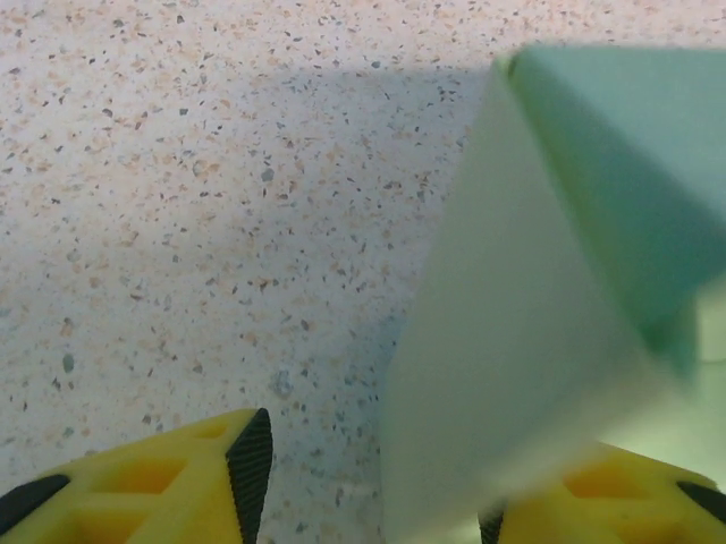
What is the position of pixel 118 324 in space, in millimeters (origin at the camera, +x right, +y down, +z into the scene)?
(-76, 17, 136)

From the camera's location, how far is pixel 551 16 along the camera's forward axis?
0.187m

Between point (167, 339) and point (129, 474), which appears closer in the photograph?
point (129, 474)

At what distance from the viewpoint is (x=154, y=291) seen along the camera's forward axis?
0.140 meters

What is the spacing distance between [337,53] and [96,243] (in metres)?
0.111

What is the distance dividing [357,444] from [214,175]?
10.1cm

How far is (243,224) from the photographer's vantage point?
0.487 feet

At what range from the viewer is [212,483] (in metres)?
0.063

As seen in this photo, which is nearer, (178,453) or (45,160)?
(178,453)

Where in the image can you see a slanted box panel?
(512,363)

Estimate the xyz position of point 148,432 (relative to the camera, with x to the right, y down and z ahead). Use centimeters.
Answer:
(-6.3, 4.7, 12.9)

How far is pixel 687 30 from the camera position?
0.634 ft

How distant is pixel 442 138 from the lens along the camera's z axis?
6.52 inches

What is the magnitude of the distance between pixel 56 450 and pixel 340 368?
0.085 meters

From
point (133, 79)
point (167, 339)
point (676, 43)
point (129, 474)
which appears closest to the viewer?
point (129, 474)

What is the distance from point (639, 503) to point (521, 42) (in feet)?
0.589

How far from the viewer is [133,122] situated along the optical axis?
0.154 meters

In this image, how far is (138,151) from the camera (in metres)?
0.151
